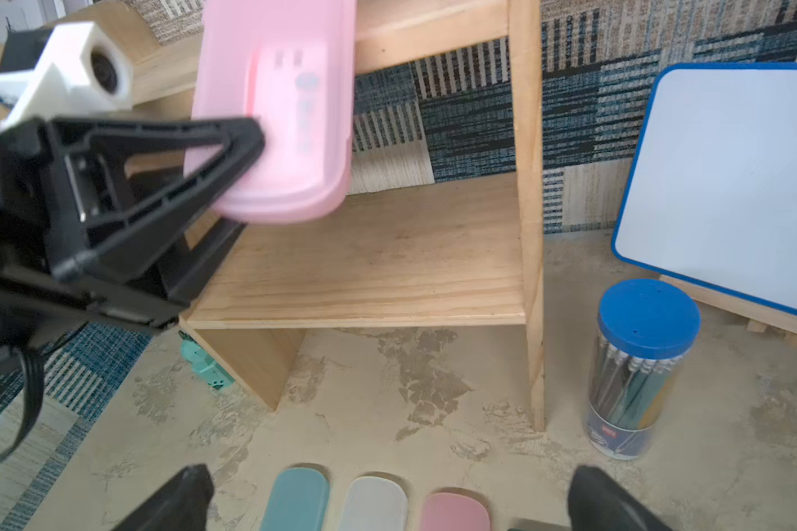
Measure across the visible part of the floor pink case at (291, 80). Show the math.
Real size ~ 7.9 cm
Edges: (197, 77), (353, 83)
Size in pixels = sqrt((353 - 197)**2 + (83 - 77)**2) = 156 px
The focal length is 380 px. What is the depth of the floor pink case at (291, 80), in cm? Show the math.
Depth = focal length * real size / size in pixels = 380 * 7.9 / 156 = 19.2 cm
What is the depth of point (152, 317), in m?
0.185
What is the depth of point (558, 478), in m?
0.426
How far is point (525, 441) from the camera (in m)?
0.461
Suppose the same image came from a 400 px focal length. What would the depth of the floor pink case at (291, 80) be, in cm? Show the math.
Depth = focal length * real size / size in pixels = 400 * 7.9 / 156 = 20.3 cm
